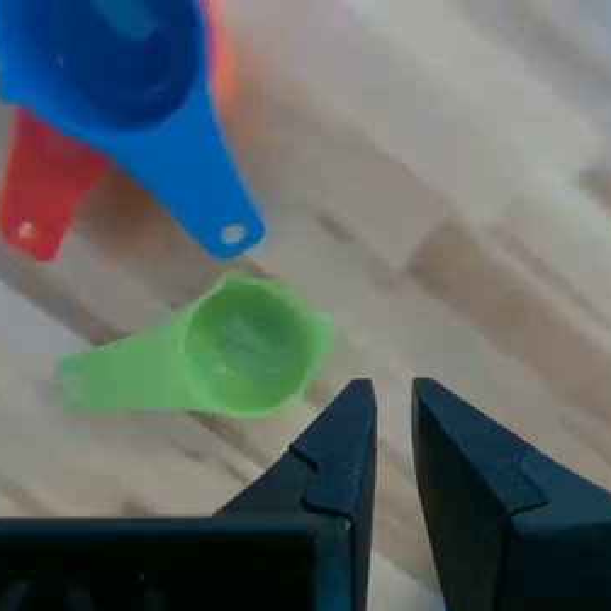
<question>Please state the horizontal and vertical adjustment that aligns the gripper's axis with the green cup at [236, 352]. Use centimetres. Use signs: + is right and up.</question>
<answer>-6.7, -6.6</answer>
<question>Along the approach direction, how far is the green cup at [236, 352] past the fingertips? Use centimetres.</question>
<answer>16.4</answer>
